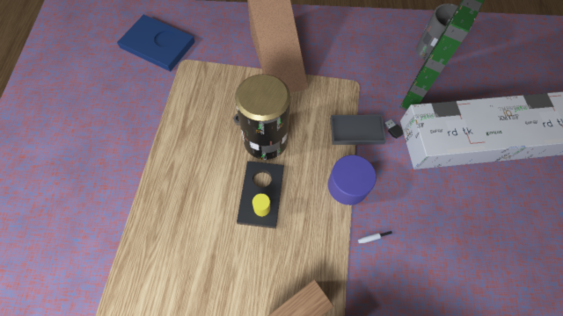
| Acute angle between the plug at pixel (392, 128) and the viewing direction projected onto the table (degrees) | 33 deg |
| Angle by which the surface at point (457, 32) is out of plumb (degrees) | 1 deg |
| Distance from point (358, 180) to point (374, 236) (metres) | 0.079 m |
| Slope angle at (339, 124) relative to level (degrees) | 0 deg |
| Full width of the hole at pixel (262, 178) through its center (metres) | 0.026 m |
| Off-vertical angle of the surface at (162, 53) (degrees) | 90 deg |
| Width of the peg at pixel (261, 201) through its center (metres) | 0.022 m |
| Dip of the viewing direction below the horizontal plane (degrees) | 66 deg |
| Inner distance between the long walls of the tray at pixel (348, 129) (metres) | 0.042 m |
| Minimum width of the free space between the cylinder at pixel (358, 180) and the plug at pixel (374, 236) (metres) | 0.045 m |
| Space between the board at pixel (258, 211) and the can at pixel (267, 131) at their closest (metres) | 0.007 m |
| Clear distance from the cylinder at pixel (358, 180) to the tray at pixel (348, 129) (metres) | 0.036 m |
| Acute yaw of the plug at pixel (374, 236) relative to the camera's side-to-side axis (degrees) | 15 deg |
